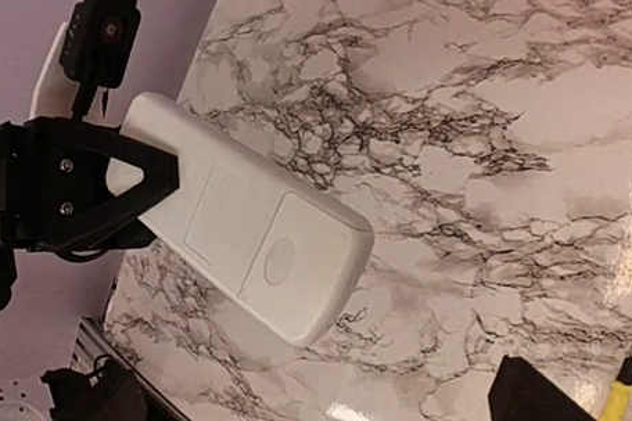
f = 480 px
Operator: Need to align with the small yellow-handled screwdriver: what's my horizontal and vertical correction in inches? Round it.
Robot: 9 to the right, 7 down
Operator: Measured only along the gripper's pointing direction, how far away from the fingertips is the white remote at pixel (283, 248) in inches? Round it. Number only.
Robot: 3
Operator: find the forward offset of the small yellow-handled screwdriver from the fingertips along the approach axis
In inches, please. Round it. Number only.
Robot: 4
Operator: If the jaws kept going straight ahead, would they pass within 1.4 inches of the white remote? (Y/N)
Robot: Y
